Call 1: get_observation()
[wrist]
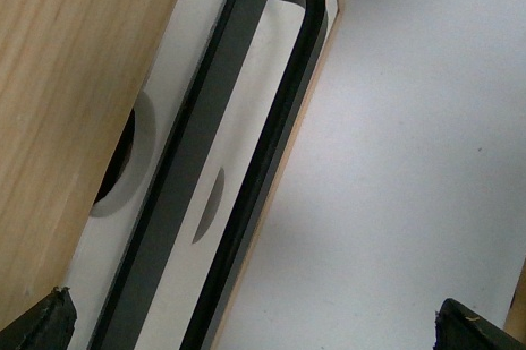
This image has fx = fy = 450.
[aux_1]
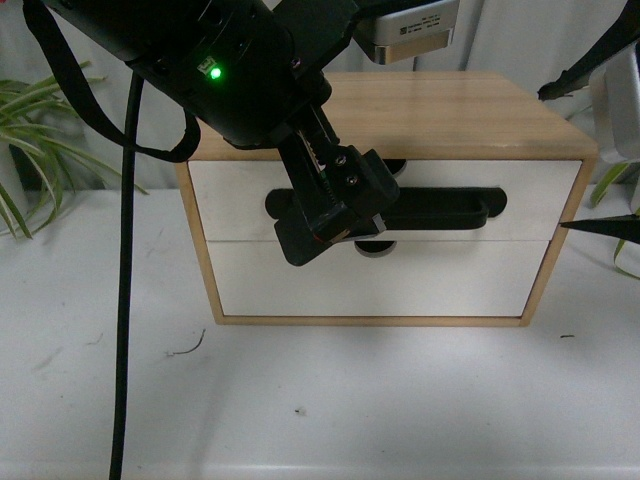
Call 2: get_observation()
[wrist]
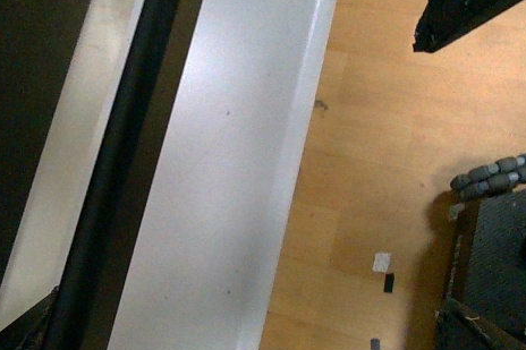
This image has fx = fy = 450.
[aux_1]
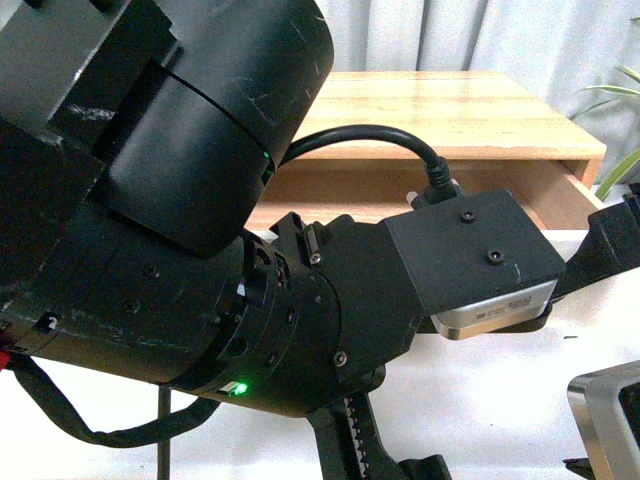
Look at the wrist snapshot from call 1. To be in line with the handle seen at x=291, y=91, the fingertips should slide 0.8 inches to the right.
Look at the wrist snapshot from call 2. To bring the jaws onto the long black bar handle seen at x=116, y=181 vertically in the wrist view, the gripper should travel 1.2 inches up.
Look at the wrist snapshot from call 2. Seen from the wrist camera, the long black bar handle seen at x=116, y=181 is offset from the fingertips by 1.0 inches to the left.
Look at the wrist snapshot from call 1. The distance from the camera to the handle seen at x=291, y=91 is 6.2 inches.
